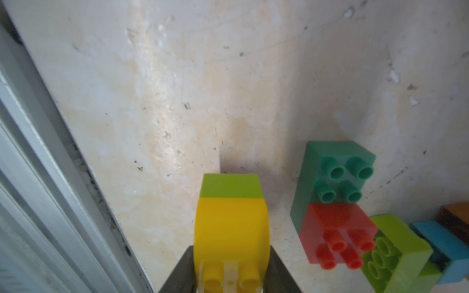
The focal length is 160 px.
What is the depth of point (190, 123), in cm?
10.2
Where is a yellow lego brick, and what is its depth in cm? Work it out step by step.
Position in the image: (232, 245)
Edge pixels: (194, 245), (269, 245)
Span in pixels = 269 − 194 = 75 px
Real span ≈ 3.3 cm
Depth = focal length × real span ÷ span in pixels = 160 × 3.3 ÷ 75 = 7.0 cm
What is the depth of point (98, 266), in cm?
16.5
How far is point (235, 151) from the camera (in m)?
0.111
